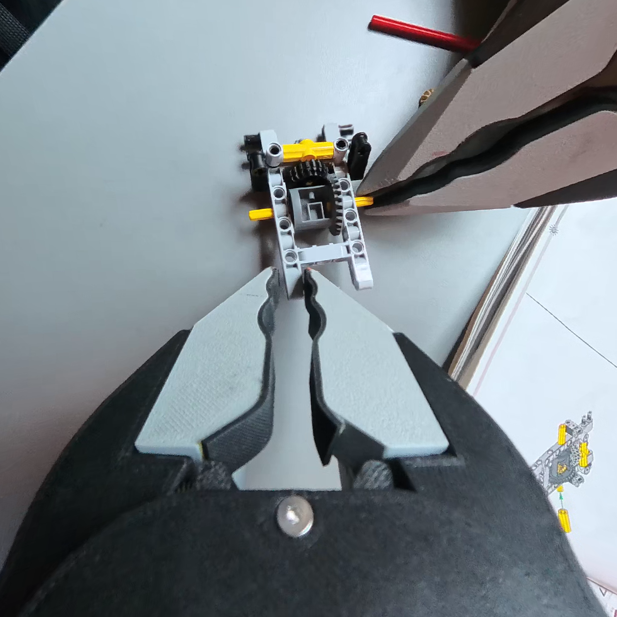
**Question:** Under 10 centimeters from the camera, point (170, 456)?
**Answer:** Yep

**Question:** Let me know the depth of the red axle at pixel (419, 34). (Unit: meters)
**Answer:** 0.166 meters

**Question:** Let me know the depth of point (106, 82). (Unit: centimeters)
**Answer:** 14.3 centimeters

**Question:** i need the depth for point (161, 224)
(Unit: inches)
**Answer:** 6.0 inches

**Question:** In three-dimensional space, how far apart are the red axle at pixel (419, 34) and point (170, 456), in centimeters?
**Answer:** 22.2 centimeters

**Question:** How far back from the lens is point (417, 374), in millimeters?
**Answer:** 84 millimeters

